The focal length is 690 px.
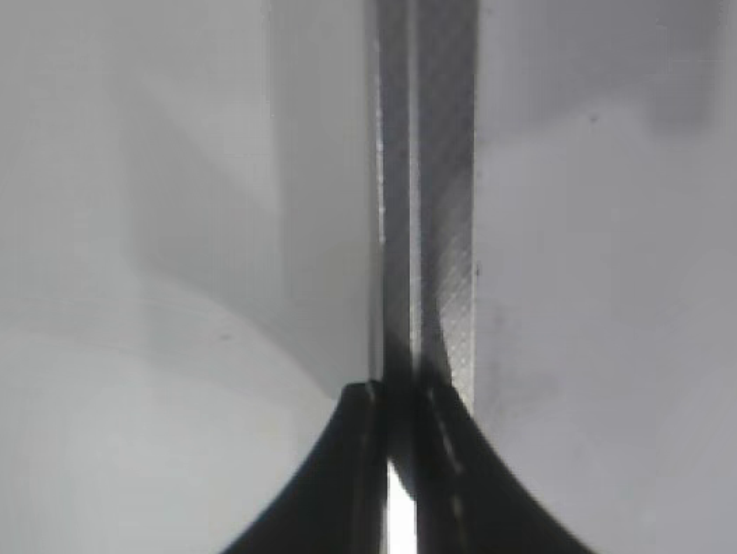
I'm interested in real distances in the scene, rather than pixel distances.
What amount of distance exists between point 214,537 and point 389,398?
50 mm

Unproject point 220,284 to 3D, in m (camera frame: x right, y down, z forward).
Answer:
(-0.028, 0.001, 0.133)

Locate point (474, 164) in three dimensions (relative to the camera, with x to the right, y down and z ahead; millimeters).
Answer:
(20, -21, 130)

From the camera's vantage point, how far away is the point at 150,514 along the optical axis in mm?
148

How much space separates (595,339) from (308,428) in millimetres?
62

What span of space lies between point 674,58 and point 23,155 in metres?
0.120

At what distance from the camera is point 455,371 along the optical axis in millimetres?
140

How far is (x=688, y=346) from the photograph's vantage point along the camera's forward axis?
0.144 m

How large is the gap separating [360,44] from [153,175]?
4.5 cm

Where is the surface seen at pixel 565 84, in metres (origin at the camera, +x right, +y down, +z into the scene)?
(0.037, -0.036, 0.127)

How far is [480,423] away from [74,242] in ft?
0.288

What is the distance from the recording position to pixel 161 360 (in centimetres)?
13.7

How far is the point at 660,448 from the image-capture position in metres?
0.151

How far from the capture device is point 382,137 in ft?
0.423

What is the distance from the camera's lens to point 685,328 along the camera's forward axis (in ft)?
0.467

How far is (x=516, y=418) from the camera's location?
0.146m

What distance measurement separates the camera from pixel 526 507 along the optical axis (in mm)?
81
